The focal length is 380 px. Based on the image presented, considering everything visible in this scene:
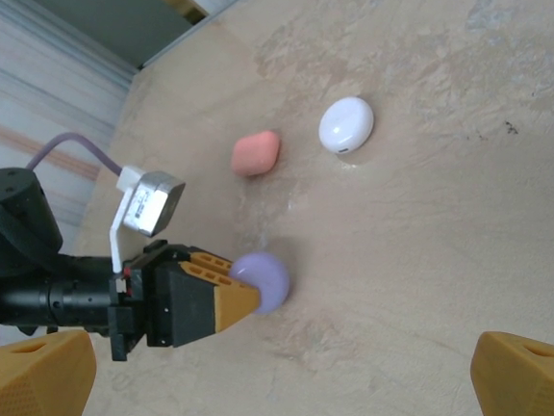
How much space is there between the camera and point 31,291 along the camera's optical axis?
268mm

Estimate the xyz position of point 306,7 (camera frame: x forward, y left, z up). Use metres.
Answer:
(0.454, -0.035, 0.240)

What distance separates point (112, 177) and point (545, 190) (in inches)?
26.99

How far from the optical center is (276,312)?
1.032 ft

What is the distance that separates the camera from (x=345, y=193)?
31.0 cm

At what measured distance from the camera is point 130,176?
0.277 meters

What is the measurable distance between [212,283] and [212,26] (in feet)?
1.706

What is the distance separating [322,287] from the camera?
292mm

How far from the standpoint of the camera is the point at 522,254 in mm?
207

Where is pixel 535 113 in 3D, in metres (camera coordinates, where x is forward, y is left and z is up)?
(0.229, -0.158, 0.058)

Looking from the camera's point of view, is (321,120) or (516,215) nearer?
(516,215)

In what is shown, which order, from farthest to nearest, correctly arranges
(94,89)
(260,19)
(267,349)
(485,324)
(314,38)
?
(94,89), (260,19), (314,38), (267,349), (485,324)

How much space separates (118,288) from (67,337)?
0.181 m

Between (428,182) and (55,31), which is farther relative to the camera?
(55,31)

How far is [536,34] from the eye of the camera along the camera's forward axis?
0.246m

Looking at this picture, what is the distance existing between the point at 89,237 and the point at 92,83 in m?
0.379

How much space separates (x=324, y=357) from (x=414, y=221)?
4.54 inches

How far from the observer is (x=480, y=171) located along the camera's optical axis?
239 millimetres

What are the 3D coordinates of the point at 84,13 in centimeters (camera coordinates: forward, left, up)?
(79.9, 40.7, 40.9)

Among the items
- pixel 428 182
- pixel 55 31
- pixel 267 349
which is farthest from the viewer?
pixel 55 31

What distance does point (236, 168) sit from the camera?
40.2 centimetres

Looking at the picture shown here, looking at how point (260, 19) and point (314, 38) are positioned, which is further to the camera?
point (260, 19)

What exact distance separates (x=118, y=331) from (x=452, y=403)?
21.1 cm
